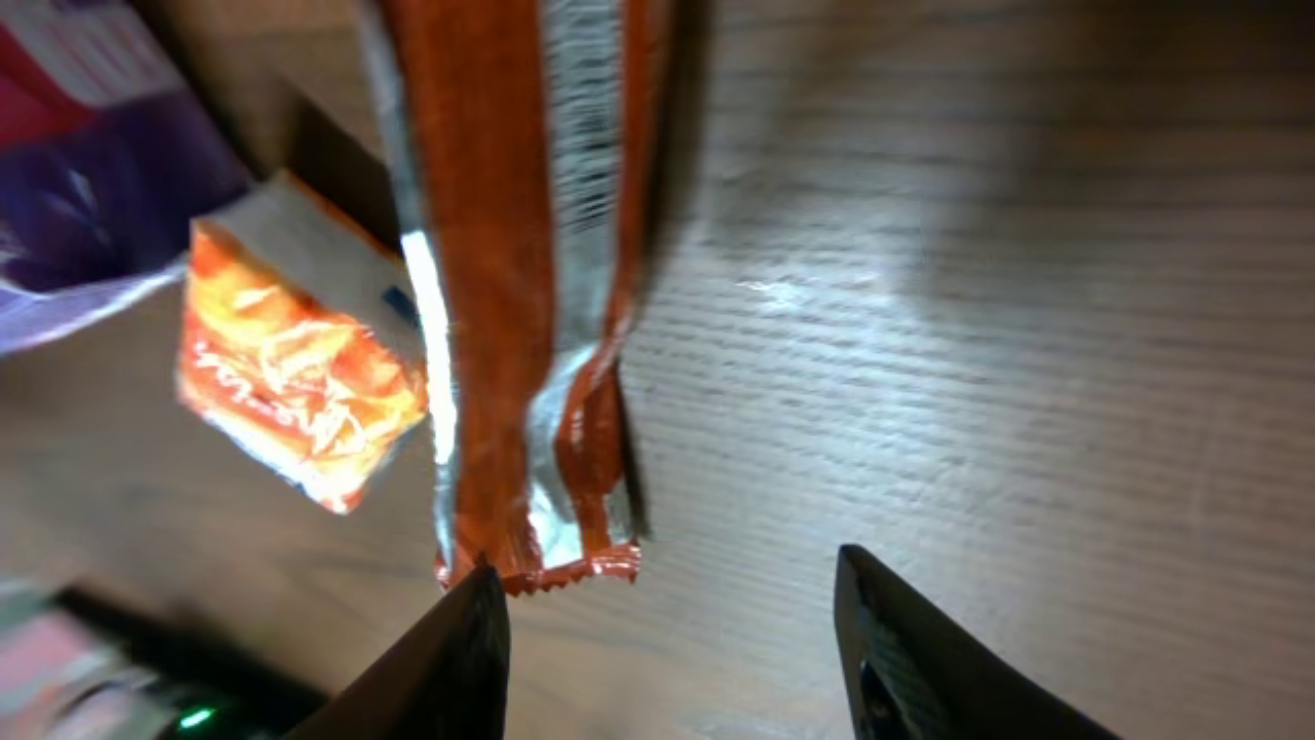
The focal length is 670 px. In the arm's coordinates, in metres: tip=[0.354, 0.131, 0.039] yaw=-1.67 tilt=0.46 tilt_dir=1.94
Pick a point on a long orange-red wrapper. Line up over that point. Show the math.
Long orange-red wrapper: at (518, 105)
Going straight down, the gripper lands at: (755, 405)
Gap right in the image: about -0.029 m
Gap up in the image: about 0.060 m
Image right, in the arm's axes = (cos(yaw), sin(yaw)) = (cos(-1.67), sin(-1.67)) = (-0.099, -0.995)
Image up, in the arm's axes = (-sin(yaw), cos(yaw)) = (0.995, -0.099)
Move = gap right * image right + gap up * image up = -0.029 * (-0.099, -0.995) + 0.060 * (0.995, -0.099) = (0.063, 0.023) m
Target = tip + move = (0.354, 0.131) + (0.063, 0.023) = (0.417, 0.154) m
Length of the move = sqrt(0.063^2 + 0.023^2) = 0.067 m
Lined up before the move (within 0.02 m)? 0.067 >= 0.02, so no
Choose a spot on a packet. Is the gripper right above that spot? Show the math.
Packet: at (303, 356)
Going straight down, the gripper lands at: (755, 405)
Gap right in the image: about -0.086 m
Gap up in the image: about 0.007 m
Image right, in the arm's axes = (cos(yaw), sin(yaw)) = (cos(-1.67), sin(-1.67)) = (-0.099, -0.995)
Image up, in the arm's axes = (-sin(yaw), cos(yaw)) = (0.995, -0.099)
Move = gap right * image right + gap up * image up = -0.086 * (-0.099, -0.995) + 0.007 * (0.995, -0.099) = (0.015, 0.085) m
Target = tip + move = (0.354, 0.131) + (0.015, 0.085) = (0.369, 0.216) m
Length of the move = sqrt(0.015^2 + 0.085^2) = 0.086 m
Lined up (within 0.02 m)? 0.086 >= 0.02, so no
